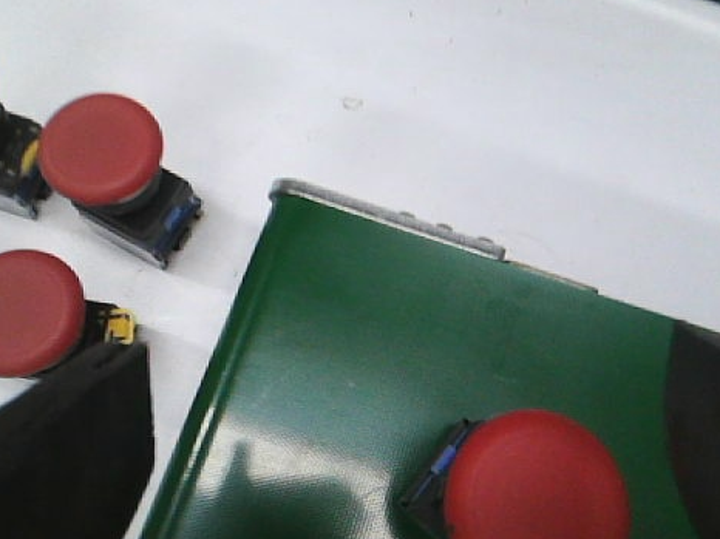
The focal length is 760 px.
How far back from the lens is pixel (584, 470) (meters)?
~0.168 meters.
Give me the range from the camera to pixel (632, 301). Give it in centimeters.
~31.3 centimeters.
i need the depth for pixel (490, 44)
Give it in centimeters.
~34.7 centimeters.
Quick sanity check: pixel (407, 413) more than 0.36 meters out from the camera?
No.
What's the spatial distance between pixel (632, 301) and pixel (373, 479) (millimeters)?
~147 millimeters.
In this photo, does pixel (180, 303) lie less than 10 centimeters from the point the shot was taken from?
No.
